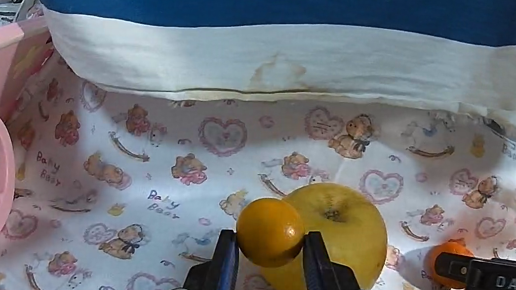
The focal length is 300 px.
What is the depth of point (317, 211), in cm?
17.7
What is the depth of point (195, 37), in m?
0.152
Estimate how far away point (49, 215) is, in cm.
20.0
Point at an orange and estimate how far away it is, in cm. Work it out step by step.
Pixel: (269, 228)
Opposite edges: (270, 197), (270, 267)
Apparent span = 267 − 197 = 70 px
Real span ≈ 2.8 cm
Distance = focal length × real span / apparent span = 300 × 2.8 / 70 = 12.0 cm
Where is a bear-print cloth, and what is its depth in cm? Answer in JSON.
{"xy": [130, 186], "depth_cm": 24.9}
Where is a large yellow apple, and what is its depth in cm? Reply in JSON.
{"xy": [352, 228], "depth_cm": 16.6}
